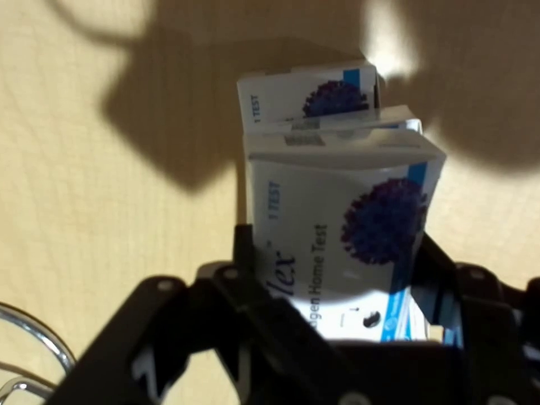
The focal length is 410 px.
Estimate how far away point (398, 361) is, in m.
0.09
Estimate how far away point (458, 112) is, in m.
0.22
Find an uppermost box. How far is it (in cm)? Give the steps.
Location: (323, 90)
Opposite edges: (240, 105), (377, 79)
Span in the image = sqrt((377 - 240)**2 + (105 - 79)**2) = 139 px
Real span ~ 6.6 cm
Depth = focal length * real span / span in the image = 410 * 6.6 / 139 = 19.5 cm
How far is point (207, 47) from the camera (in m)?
0.22
